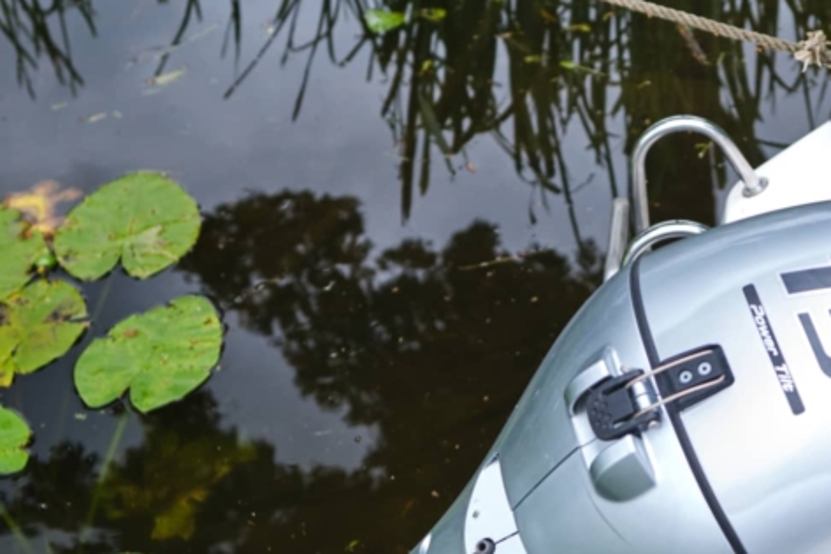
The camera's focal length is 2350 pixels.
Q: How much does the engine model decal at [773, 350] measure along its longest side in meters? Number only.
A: 0.12
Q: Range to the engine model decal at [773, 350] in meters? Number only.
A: 1.94
